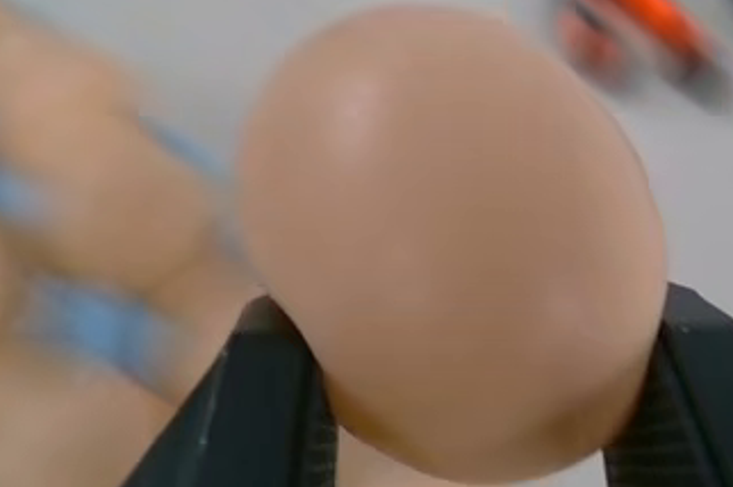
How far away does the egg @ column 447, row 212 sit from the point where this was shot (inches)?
2.9 inches
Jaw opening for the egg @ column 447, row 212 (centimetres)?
3.5 centimetres
